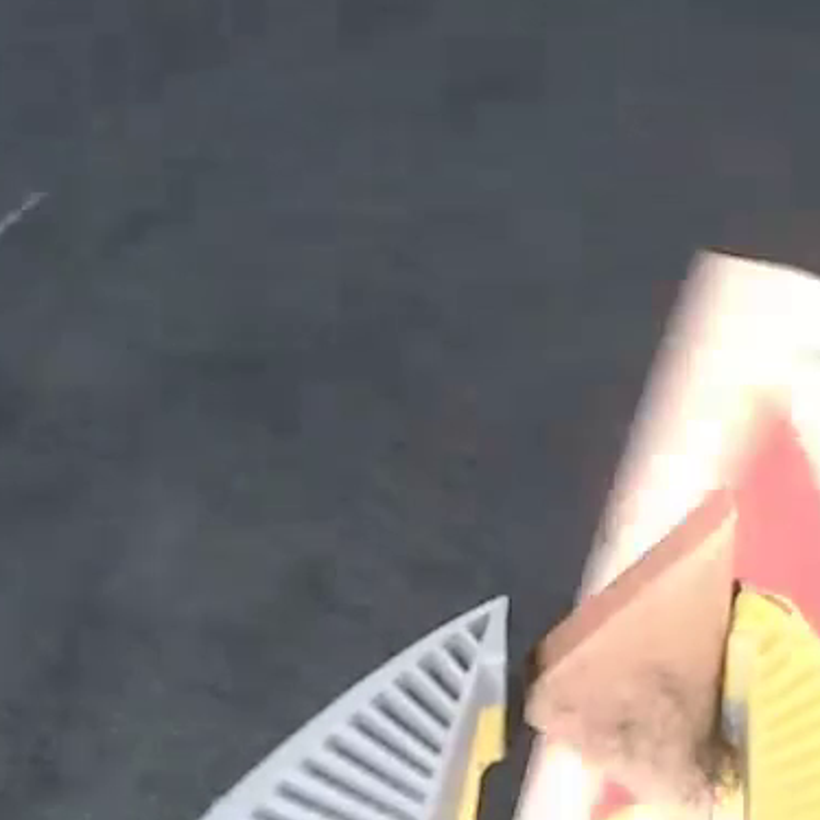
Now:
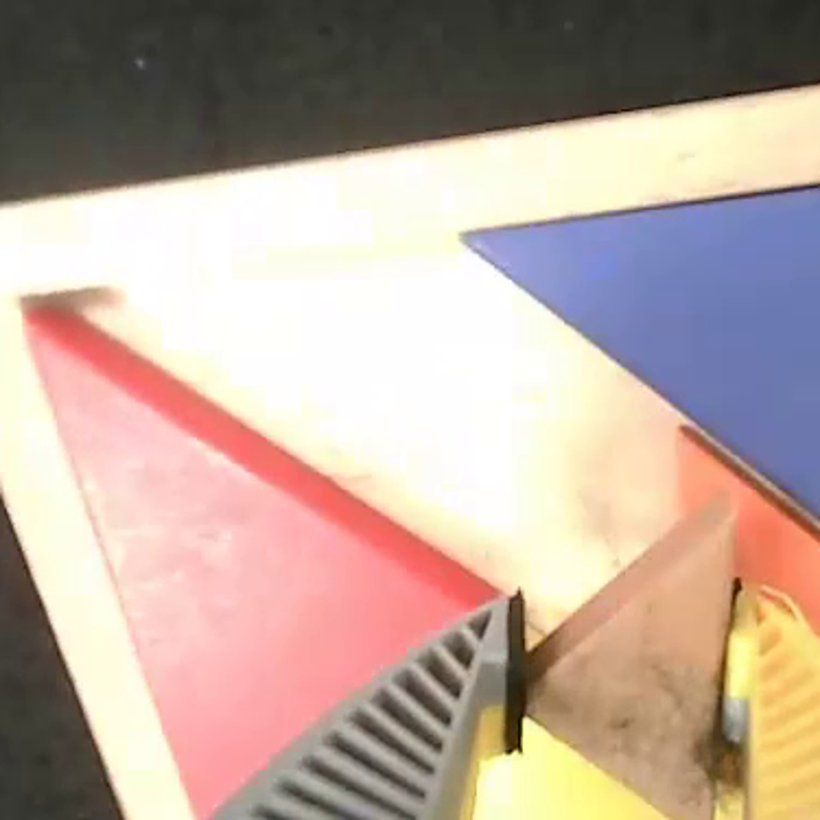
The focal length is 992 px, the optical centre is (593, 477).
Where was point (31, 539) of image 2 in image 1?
[641, 470]
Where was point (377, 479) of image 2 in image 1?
out of view
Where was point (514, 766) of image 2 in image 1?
out of view
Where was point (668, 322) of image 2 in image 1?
out of view
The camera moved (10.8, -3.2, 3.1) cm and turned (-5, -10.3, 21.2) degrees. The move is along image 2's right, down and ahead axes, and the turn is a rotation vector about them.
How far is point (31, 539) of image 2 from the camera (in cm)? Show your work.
Match in image 1: (641, 470)
Lens distortion: small
Corrected for the turn = (641, 470) rotated by (5, 10.3, -21.2) degrees = (798, 333)
Parallax in x = 798 - 31 = 767 px
Pixels from centre = 798 - 593 = 205 px
Depth = (focal length * move right - pixels from centre * move ahead) / parallax = (992 * 10.8 - 205 * 3.1) / 767 = (10713.6 - 635.5) / 767 = 10078.1 / 767 = 13.1 cm
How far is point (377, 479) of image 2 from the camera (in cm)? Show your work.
Match in image 1: out of view, so can't triangulate
Depth ~ 13.2 cm
